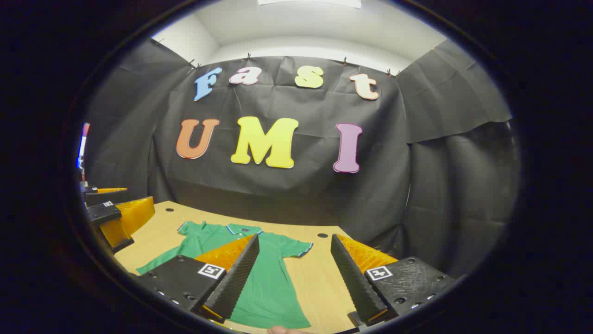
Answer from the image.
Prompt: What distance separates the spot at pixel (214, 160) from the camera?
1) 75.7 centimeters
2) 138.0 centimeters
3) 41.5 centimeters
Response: 1)

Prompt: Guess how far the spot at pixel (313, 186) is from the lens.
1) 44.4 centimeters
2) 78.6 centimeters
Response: 2)

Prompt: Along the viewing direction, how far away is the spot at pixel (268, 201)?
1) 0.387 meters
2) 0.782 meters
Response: 2)

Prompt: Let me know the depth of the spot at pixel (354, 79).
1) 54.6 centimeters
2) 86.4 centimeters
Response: 2)

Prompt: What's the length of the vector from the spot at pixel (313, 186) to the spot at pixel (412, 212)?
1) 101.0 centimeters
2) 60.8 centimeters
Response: 2)

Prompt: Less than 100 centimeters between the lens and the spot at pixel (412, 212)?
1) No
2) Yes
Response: 2)

